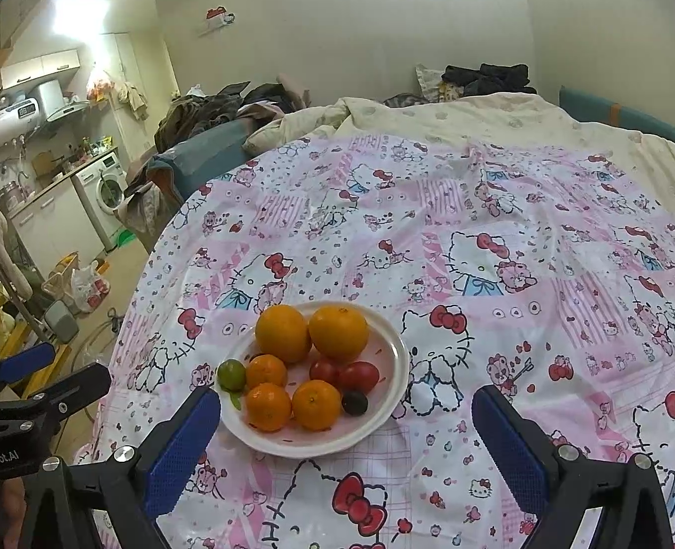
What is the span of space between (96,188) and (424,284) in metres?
2.880

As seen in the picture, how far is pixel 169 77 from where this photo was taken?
105.73 inches

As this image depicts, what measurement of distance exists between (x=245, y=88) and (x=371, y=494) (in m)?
1.681

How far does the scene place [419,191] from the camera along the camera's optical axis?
55.8 cm

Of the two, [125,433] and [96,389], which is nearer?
[96,389]

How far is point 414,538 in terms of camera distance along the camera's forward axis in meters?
0.152

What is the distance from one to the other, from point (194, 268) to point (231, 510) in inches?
14.78

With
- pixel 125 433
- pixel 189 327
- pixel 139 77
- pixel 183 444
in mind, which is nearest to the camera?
pixel 183 444

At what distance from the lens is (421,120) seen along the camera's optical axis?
1011 millimetres

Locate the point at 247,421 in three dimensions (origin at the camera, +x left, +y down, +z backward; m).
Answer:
(0.086, 0.136, -0.257)

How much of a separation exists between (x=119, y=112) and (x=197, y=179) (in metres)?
2.749

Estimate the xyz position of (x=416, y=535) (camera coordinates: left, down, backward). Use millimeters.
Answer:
(-55, 182, -153)

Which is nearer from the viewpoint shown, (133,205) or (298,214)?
(298,214)

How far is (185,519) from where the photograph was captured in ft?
0.594

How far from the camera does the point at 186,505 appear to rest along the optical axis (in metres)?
0.194

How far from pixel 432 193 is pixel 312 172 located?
30.5cm

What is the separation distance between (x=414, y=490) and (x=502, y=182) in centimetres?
56.3

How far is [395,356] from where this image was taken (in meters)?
0.289

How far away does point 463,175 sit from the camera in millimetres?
557

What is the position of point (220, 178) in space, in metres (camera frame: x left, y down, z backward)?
(0.255, -0.213, -0.616)

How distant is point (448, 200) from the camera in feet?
1.697

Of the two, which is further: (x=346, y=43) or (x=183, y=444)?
(x=346, y=43)

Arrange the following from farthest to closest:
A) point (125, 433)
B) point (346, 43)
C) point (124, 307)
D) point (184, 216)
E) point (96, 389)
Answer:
point (124, 307) > point (346, 43) > point (184, 216) > point (125, 433) > point (96, 389)
